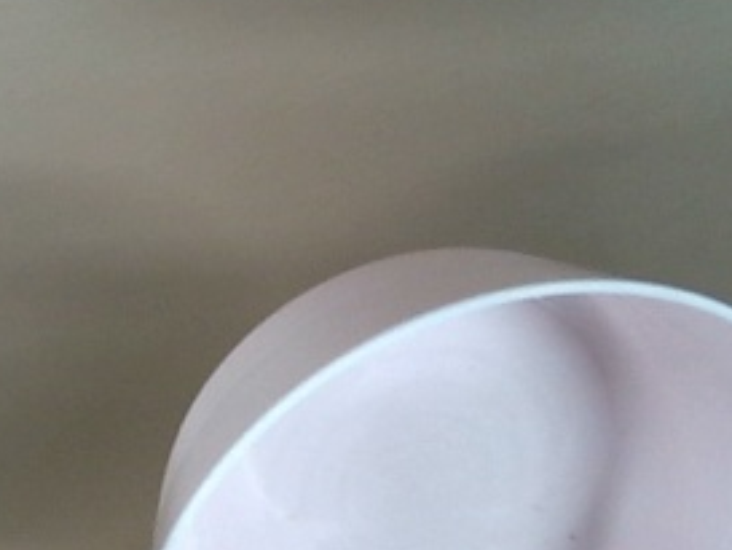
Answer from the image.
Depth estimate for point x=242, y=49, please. I'd say 28.4 centimetres.
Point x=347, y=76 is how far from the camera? I'd estimate 29.2 centimetres.
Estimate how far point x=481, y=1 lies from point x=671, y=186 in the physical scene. approx 8.0 centimetres
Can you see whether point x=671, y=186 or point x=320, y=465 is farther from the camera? Point x=671, y=186 lies farther out.
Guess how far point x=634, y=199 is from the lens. Roughly 32.1 centimetres.
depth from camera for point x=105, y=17 It's roughly 27.4 centimetres from the lens.
